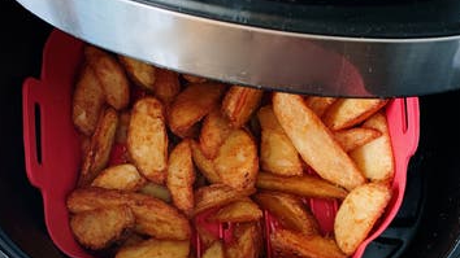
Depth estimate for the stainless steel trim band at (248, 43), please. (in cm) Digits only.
30.9

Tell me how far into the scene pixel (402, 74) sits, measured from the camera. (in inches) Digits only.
12.7

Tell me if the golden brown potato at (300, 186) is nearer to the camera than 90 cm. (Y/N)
Y

